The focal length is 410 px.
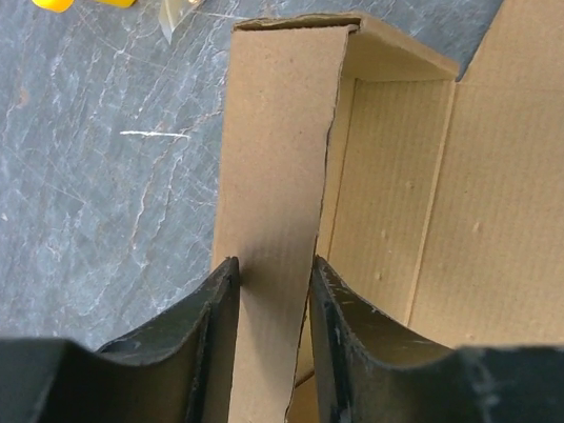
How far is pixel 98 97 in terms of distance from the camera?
31.5cm

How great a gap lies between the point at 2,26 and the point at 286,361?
40.5cm

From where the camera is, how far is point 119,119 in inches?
12.05

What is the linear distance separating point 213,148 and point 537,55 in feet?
0.589

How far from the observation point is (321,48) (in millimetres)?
118

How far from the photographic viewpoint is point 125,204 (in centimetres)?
31.5

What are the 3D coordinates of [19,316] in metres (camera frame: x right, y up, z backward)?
(-0.273, -0.109, -0.422)

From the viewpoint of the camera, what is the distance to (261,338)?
0.146 metres

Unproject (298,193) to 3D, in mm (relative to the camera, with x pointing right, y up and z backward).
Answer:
(5, 6, -129)

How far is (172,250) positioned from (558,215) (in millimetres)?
233

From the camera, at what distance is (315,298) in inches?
4.80

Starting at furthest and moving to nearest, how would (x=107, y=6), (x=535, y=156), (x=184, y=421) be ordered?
(x=107, y=6) > (x=535, y=156) > (x=184, y=421)

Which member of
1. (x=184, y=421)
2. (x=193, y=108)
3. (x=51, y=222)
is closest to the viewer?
(x=184, y=421)

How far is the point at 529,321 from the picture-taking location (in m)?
0.185

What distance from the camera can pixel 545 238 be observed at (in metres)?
0.178

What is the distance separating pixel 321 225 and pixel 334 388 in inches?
5.85

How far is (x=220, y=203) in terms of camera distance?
15.3cm

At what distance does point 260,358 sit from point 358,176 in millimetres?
111

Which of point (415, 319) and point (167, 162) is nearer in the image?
point (415, 319)

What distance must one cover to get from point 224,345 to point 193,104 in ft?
0.657

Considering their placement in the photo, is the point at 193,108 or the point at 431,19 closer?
the point at 431,19

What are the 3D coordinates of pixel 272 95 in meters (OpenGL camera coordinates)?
(-0.003, 0.037, -0.131)
